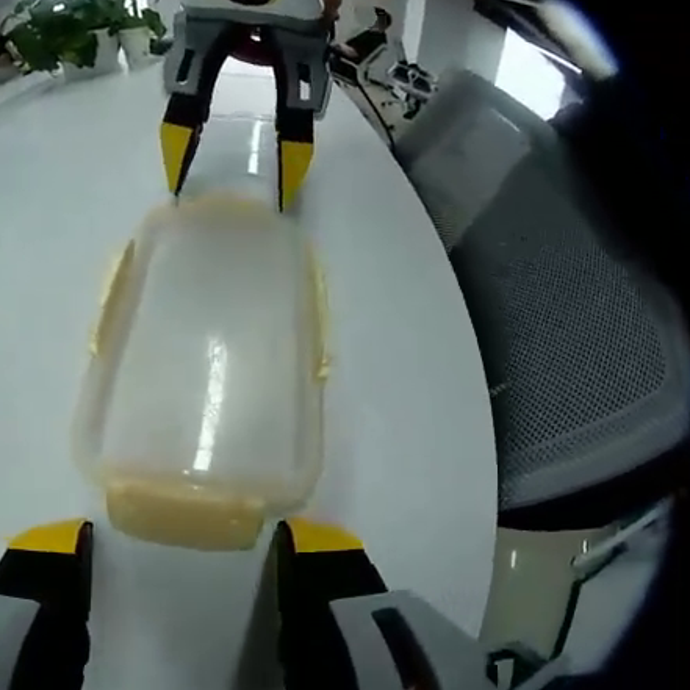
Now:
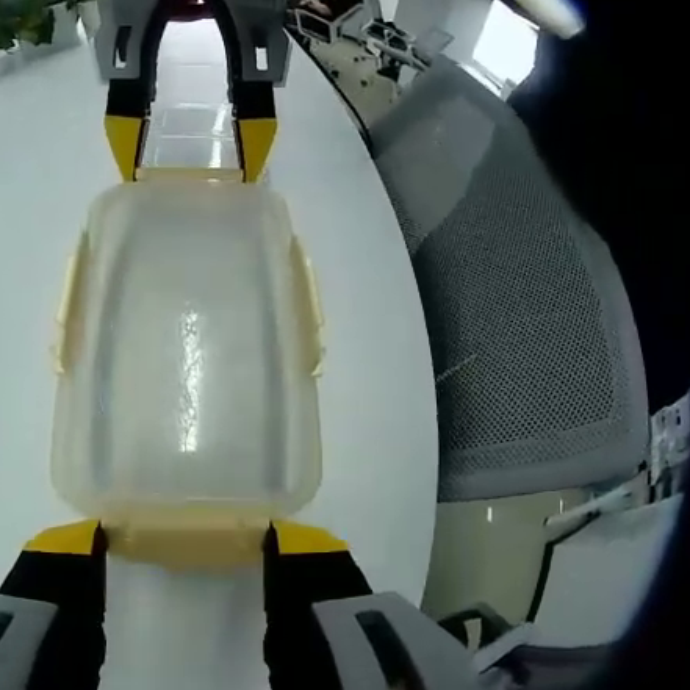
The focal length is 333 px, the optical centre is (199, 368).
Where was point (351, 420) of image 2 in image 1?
[404, 398]
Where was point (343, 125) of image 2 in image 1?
[373, 141]
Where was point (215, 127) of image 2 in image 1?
[252, 142]
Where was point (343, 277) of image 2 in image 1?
[383, 260]
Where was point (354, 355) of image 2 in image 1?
[401, 332]
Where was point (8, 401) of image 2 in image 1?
[17, 360]
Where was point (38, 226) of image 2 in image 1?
[74, 207]
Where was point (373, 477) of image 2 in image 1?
[432, 466]
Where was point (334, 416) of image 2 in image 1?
[384, 393]
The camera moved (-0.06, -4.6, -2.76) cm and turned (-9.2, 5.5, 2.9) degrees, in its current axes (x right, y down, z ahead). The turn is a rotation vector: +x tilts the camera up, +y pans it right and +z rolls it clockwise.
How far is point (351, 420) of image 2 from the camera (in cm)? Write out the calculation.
Match in image 1: (404, 398)
Lens distortion: too large to triangulate
Estimated depth ~ 18.8 cm
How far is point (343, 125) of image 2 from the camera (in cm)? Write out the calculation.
Match in image 1: (373, 141)
Lens distortion: too large to triangulate
Estimated depth ~ 30.3 cm
